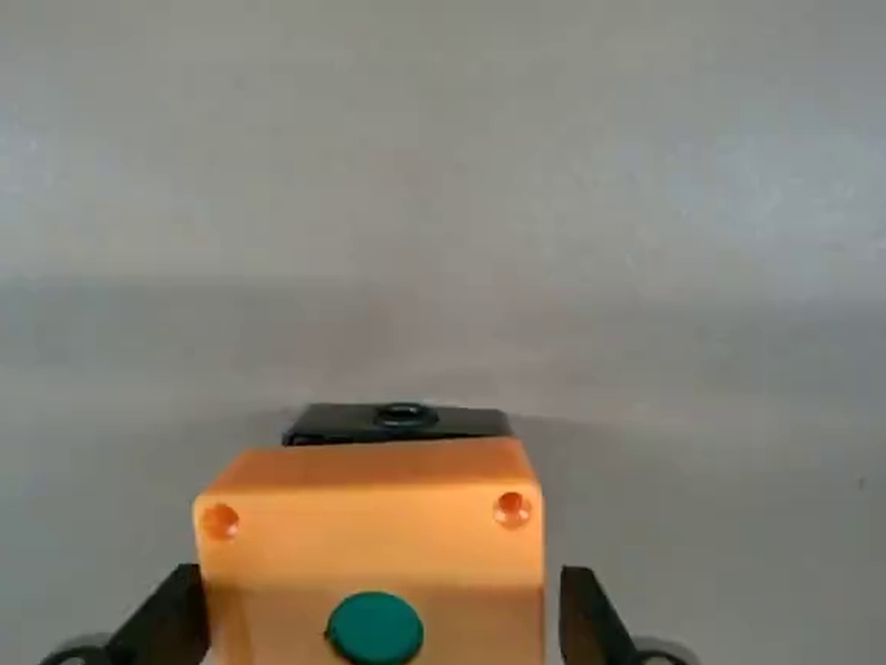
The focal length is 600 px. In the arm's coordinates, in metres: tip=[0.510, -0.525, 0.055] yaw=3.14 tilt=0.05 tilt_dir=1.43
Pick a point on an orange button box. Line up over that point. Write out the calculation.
Orange button box: at (374, 597)
Going straight down, the gripper lands at: (389, 575)
Offset right in the picture ≈ -0.001 m
Offset up in the picture ≈ 0.007 m (measured parallel to the ground, though from here the point appears below the landing spot)
Picture right, in the arm's axes = (cos(yaw), sin(yaw)) = (cos(3.14), sin(3.14)) = (-1.000, 0.002)
Picture up, in the arm's axes = (-sin(yaw), cos(yaw)) = (-0.002, -1.000)
Move = offset right * picture right + offset up * picture up = -0.001 * (-1.000, 0.002) + 0.007 * (-0.002, -1.000) = (0.001, -0.007) m
Goal = tip + move = (0.510, -0.525) + (0.001, -0.007) = (0.511, -0.532) m
Length of the move = sqrt(0.001^2 + (-0.007)^2) = 0.007 m
Lined up before the move (within 0.02 m)? 0.007 < 0.02, so yes
